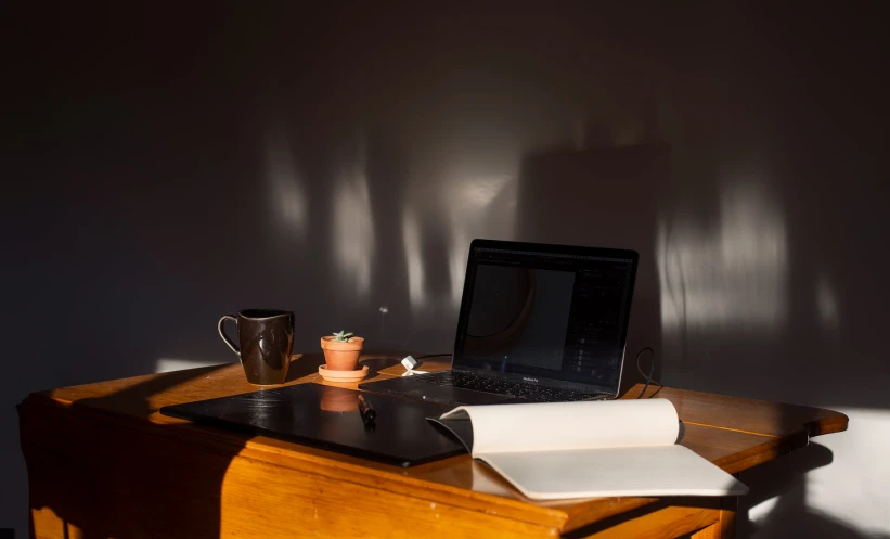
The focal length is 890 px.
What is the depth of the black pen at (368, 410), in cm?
131.3
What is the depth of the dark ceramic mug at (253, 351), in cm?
166.7
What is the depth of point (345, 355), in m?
1.744
